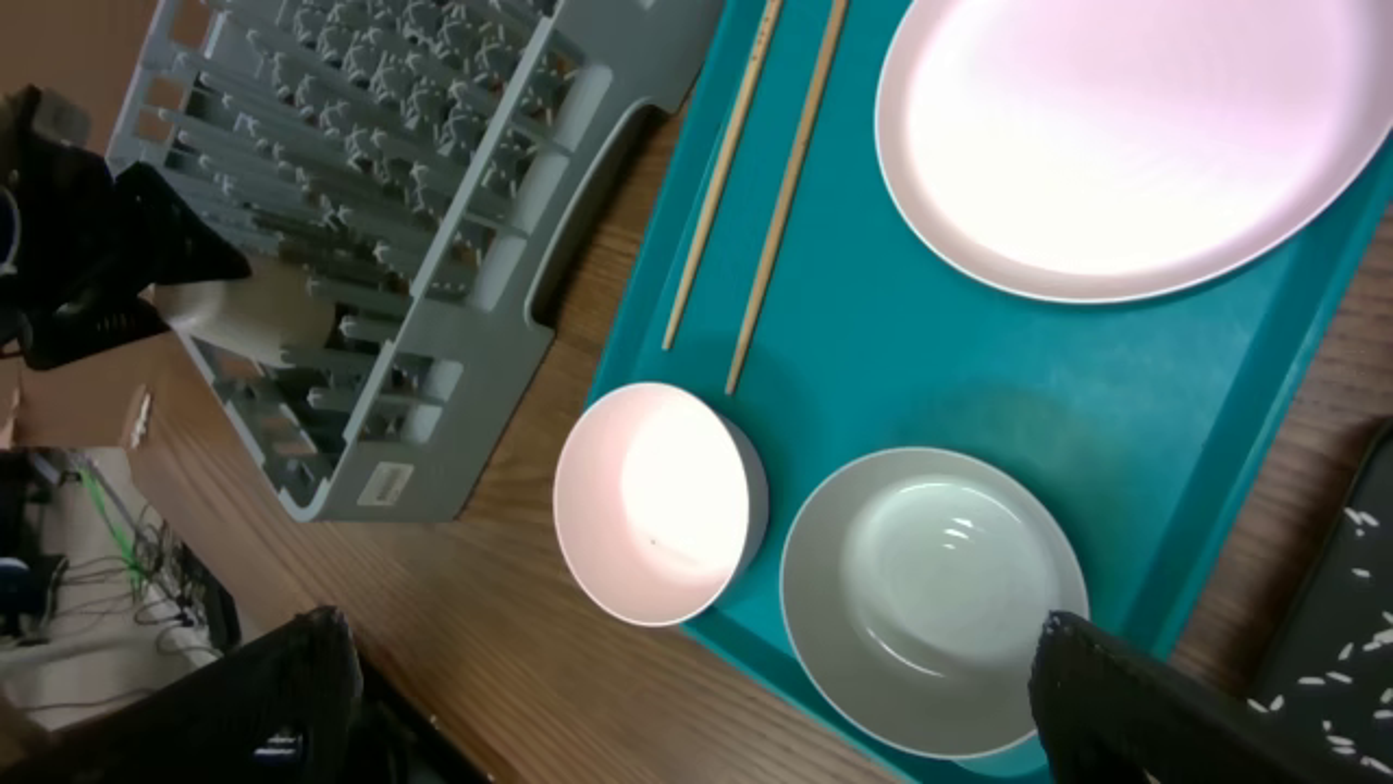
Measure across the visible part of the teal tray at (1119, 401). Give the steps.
True size ≈ 30.4 cm
Opposite edges: (631, 282), (1244, 494)
Size in pixels = √((1244 − 631)² + (494 − 282)²) = 649 px
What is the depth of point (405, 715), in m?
0.503
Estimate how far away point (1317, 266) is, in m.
0.257
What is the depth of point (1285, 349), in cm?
25.9
